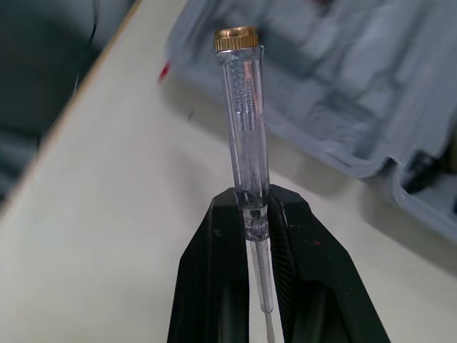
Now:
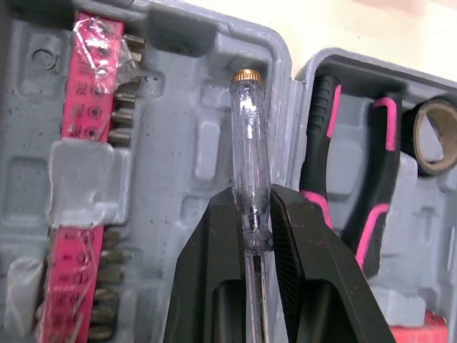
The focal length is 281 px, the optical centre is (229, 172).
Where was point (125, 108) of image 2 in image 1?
out of view
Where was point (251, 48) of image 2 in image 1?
out of view
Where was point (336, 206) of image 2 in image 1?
out of view
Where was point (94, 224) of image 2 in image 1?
out of view
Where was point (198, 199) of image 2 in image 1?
out of view
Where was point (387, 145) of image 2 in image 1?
out of view
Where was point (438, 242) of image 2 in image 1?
out of view
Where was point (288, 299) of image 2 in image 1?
on the gripper
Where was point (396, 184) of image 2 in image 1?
out of view
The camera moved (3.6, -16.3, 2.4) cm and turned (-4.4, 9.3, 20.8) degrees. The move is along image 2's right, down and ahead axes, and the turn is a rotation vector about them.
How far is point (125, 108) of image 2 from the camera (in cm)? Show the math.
In image 1: out of view, so can't triangulate
Depth by eye: about 11.1 cm
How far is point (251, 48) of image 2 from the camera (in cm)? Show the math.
In image 1: out of view, so can't triangulate
Depth by eye: about 11.8 cm
